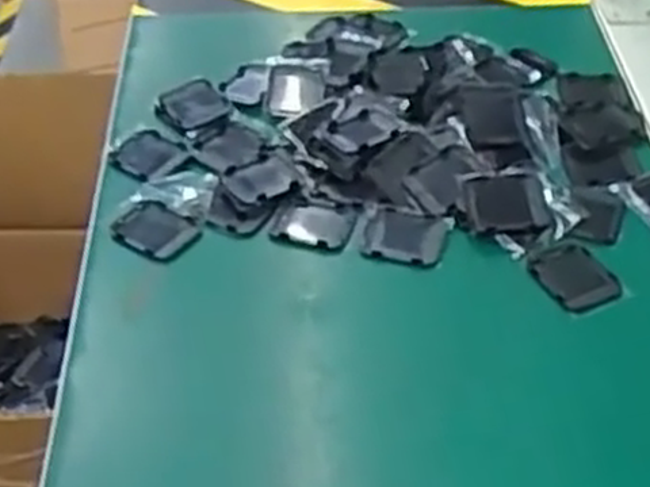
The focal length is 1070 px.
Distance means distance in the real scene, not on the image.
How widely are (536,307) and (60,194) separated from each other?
558mm

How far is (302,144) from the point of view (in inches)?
22.56

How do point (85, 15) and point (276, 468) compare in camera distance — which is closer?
point (276, 468)

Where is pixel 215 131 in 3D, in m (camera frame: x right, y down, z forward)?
(-0.061, -0.063, 0.599)

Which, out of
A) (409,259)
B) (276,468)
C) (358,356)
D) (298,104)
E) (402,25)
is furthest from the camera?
(402,25)

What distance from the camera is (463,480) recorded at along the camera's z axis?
41.9 cm

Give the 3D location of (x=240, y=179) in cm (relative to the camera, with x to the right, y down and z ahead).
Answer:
(-4.4, -3.4, 56.0)

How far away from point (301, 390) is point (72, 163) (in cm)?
52.8

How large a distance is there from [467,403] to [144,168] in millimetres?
238

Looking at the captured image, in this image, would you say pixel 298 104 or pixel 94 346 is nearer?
pixel 94 346

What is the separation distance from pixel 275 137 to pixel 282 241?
0.079m

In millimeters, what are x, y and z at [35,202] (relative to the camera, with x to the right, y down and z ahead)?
(-255, -36, 940)

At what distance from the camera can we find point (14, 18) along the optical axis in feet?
7.335

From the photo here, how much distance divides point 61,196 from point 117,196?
402mm

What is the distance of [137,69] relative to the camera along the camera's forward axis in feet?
2.116

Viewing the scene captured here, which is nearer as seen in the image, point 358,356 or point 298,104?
point 358,356

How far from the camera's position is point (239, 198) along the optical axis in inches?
21.60

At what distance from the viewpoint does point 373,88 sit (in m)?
0.604

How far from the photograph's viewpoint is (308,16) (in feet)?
2.260

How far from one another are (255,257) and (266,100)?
0.116 metres

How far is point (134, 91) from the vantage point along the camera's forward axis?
2.061ft

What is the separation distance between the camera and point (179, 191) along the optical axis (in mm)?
555

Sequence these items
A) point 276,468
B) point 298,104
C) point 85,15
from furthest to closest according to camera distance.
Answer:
point 85,15
point 298,104
point 276,468
